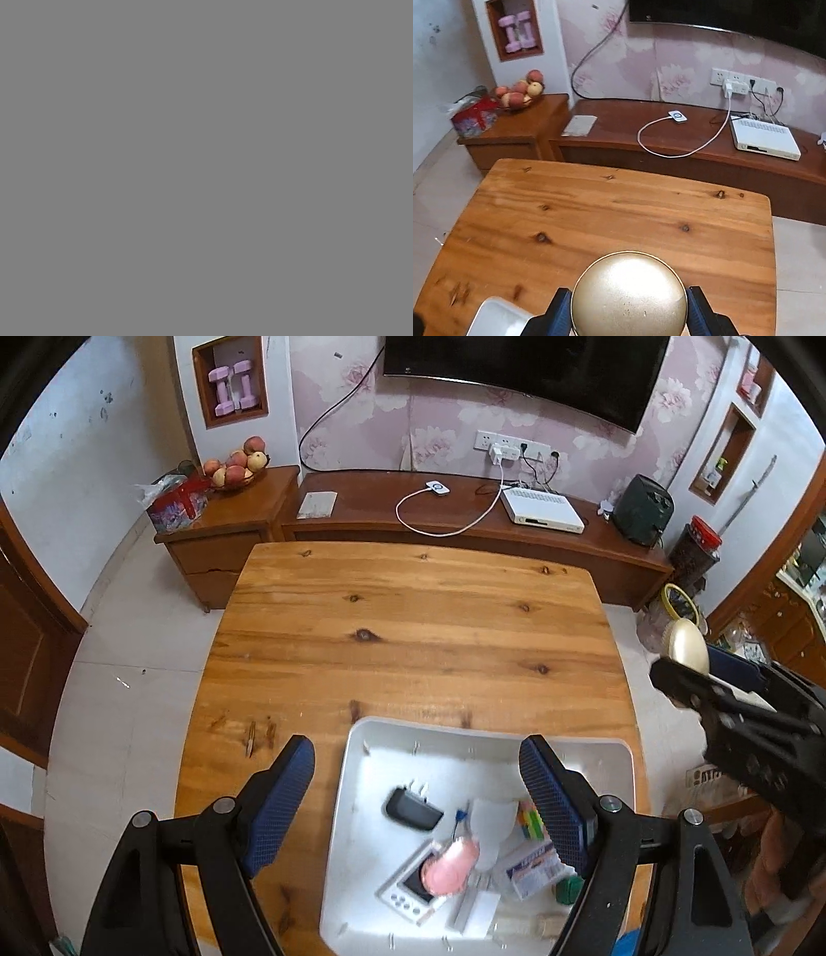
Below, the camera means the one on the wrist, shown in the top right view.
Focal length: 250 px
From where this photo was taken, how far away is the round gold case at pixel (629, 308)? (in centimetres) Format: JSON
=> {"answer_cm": 9.3}
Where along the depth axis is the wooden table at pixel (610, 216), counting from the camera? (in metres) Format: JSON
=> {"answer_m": 0.447}
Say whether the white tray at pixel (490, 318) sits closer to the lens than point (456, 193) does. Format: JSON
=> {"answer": true}
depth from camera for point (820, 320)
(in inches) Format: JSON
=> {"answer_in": 28.1}
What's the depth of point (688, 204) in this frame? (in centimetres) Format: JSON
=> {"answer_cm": 45.6}
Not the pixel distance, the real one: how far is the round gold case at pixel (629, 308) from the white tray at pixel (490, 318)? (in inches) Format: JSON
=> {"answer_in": 11.2}
